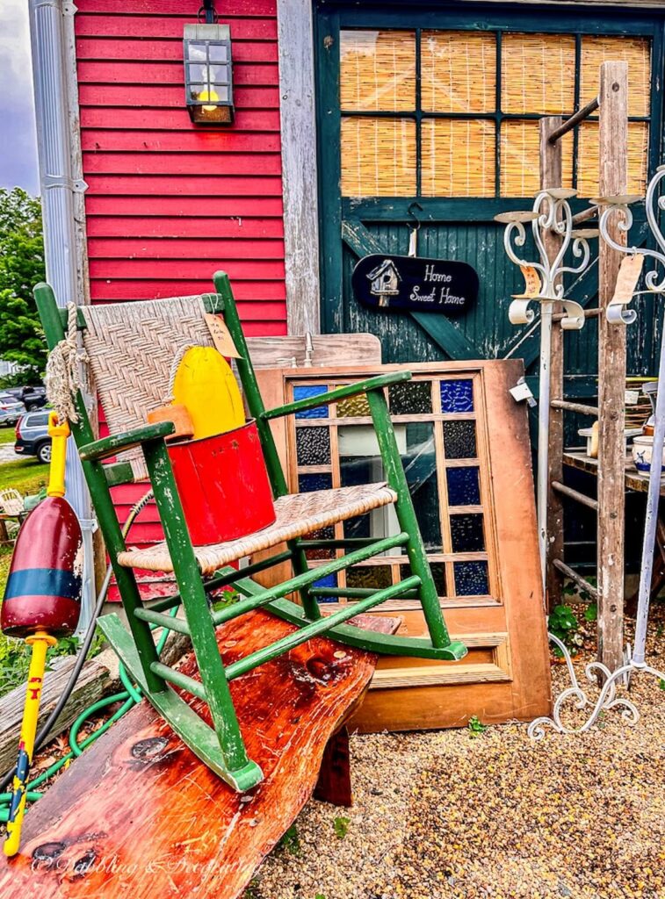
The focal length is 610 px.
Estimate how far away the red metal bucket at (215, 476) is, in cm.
114.0
